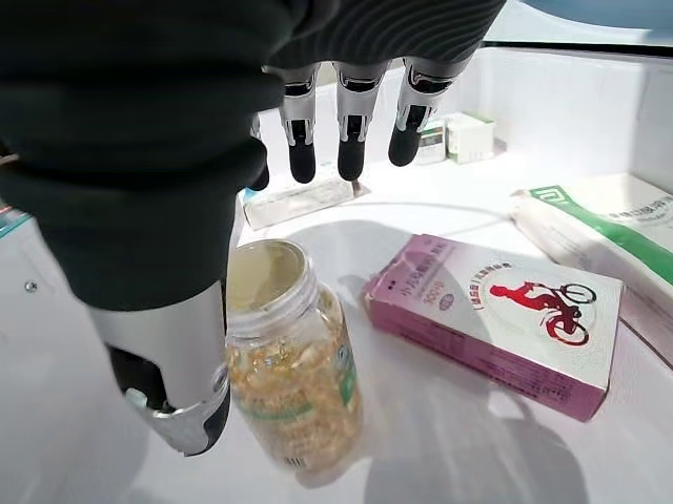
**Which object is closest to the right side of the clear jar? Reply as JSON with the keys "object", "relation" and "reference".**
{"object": "pink and white box", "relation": "next to", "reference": "clear jar"}

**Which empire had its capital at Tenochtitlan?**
The Aztec Empire

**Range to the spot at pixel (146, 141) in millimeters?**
43

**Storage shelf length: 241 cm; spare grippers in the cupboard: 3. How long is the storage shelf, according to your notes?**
241 cm

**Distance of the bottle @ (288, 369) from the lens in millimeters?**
108

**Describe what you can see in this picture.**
Black and silver robotic fingers reach over a white surface holding an open clear jar and several cardboard boxes, including a pink and white one with a red cyclist picture.

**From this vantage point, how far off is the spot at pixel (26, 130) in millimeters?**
39

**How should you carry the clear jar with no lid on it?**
Keep it upright to avoid spilling.

